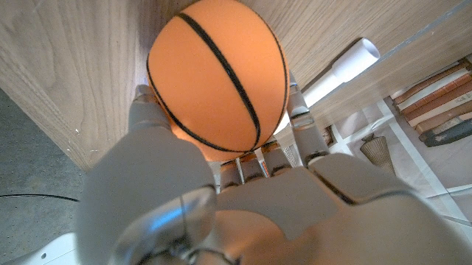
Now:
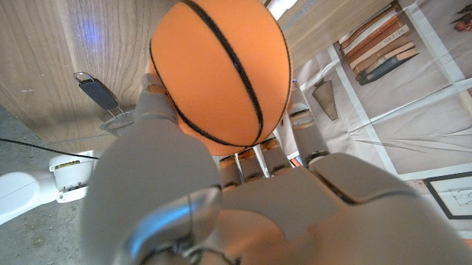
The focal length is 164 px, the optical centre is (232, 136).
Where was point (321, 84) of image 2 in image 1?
[371, 139]
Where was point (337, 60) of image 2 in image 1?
[390, 116]
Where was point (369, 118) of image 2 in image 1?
[446, 187]
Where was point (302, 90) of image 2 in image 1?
[346, 142]
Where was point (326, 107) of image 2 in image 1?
[380, 165]
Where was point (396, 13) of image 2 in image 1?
[468, 72]
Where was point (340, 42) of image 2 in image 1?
[392, 97]
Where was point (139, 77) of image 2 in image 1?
hidden
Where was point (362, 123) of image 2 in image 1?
[435, 192]
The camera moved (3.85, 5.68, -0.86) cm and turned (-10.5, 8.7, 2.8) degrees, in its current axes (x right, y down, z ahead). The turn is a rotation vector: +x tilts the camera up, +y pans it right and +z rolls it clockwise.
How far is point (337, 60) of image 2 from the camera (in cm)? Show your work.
Match in image 1: (390, 116)
Lens distortion: small, but non-square pixels can throw off triangulation
Depth ≈ 50.7 cm
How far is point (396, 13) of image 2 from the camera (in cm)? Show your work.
Match in image 1: (468, 72)
Lens distortion: small, but non-square pixels can throw off triangulation
Depth ≈ 39.0 cm
